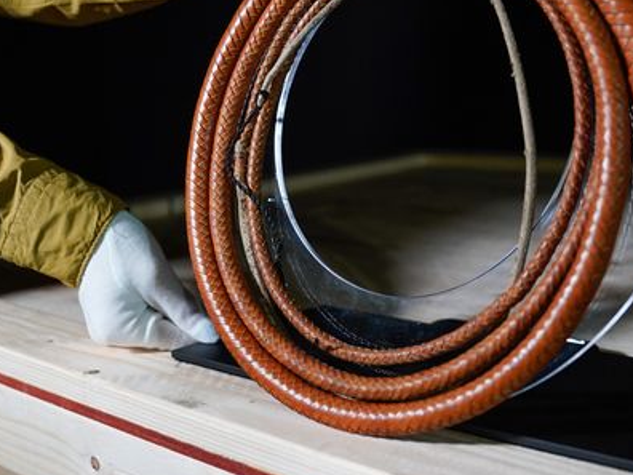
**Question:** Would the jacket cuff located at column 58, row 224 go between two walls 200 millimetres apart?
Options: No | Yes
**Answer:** Yes

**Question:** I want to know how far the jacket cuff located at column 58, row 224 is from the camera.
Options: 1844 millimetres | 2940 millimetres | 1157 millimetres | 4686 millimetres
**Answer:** 1157 millimetres

